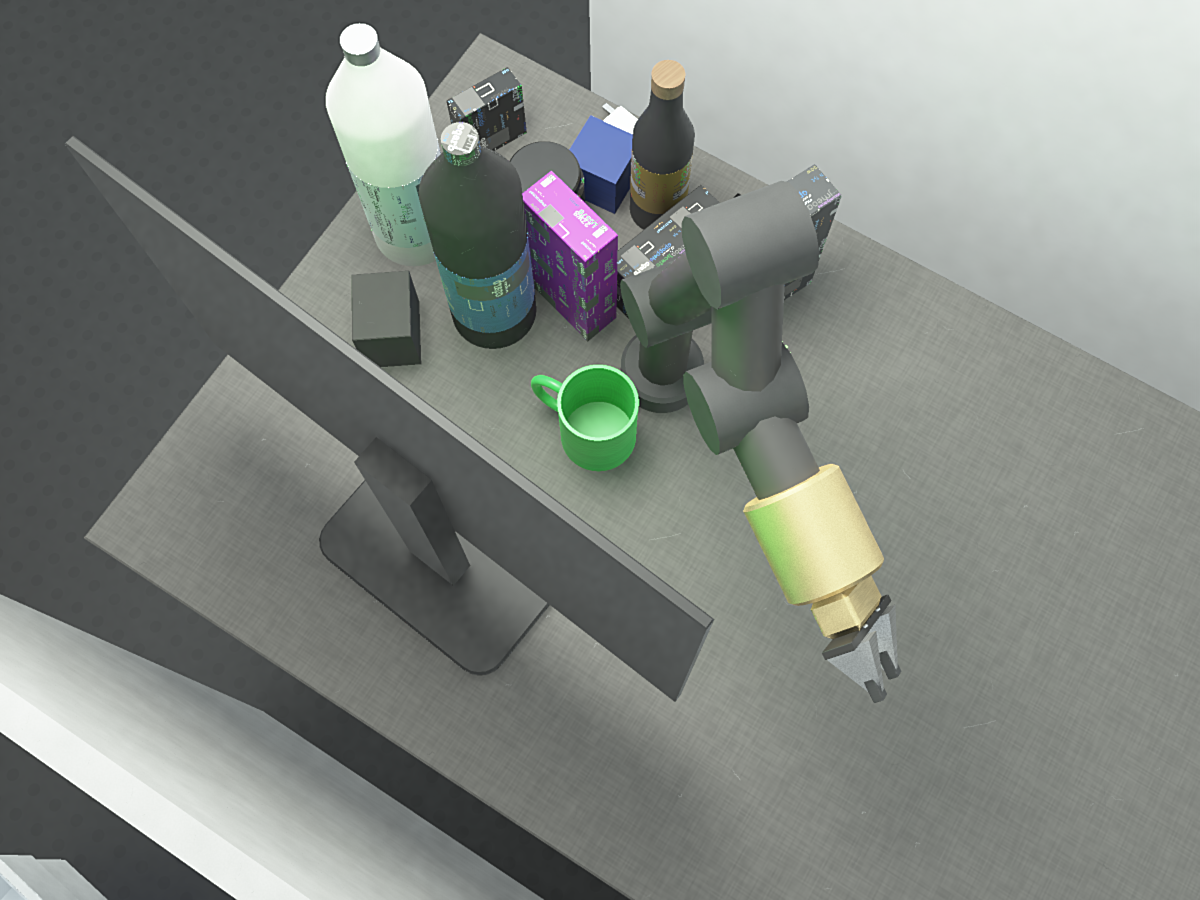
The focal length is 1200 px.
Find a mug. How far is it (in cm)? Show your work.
Position in the image: (593, 414)
Edges: (575, 372), (622, 462)
Size in the image = √((622 - 575)² + (462 - 372)²) = 102 px
Real size ≈ 10.0 cm
Depth = focal length × real size / size in the image = 1200 × 10.0 / 102 = 117.6 cm
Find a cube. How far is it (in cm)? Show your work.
Position in the image: (604, 163)
Edges: (569, 149), (630, 177)
Size in the image = √((630 - 569)² + (177 - 149)²) = 67 px
Real size ≈ 6.9 cm
Depth = focal length × real size / size in the image = 1200 × 6.9 / 67 = 123.6 cm
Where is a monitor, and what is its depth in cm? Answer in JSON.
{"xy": [419, 480], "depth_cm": 88.9}
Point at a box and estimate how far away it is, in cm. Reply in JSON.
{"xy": [492, 109], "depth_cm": 123.7}
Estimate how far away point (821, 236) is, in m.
1.15
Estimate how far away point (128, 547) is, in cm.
116.2
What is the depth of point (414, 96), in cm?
104.0
